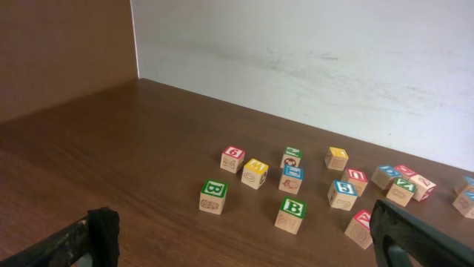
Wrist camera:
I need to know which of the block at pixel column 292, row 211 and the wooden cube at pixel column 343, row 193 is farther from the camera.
The wooden cube.
